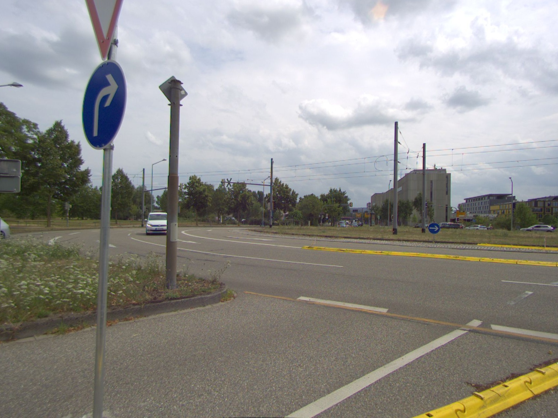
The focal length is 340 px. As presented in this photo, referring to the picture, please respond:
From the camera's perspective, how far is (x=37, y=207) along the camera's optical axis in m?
73.9

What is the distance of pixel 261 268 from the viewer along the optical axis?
8.94 m

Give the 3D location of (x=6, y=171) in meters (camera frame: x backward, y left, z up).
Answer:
(-10.23, 8.44, 1.12)

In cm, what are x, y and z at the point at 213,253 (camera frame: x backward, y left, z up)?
(-1162, 224, -145)

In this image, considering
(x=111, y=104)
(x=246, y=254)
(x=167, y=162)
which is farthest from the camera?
(x=246, y=254)

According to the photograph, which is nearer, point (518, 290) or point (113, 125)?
point (113, 125)

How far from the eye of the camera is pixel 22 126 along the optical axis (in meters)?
33.9

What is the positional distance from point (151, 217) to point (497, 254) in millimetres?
21327

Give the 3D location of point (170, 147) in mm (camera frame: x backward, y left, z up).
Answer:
(-6175, 1981, 1077)

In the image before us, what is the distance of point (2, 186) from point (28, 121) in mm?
30385

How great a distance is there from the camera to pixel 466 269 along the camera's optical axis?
30.3ft

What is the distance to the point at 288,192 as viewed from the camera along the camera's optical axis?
7417cm

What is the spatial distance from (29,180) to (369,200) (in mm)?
54188

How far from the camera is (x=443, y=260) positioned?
35.8ft

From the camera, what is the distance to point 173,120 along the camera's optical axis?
6162mm

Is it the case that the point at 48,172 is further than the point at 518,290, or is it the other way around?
the point at 48,172

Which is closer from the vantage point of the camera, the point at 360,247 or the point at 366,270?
the point at 366,270

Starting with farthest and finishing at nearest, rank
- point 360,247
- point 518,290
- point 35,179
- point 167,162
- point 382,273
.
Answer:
point 35,179 > point 360,247 > point 382,273 > point 518,290 > point 167,162

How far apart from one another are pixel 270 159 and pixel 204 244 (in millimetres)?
30794

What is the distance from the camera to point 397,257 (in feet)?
37.1

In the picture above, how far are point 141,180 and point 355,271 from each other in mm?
48931

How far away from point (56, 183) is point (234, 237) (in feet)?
101

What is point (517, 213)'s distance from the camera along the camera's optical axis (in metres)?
74.7
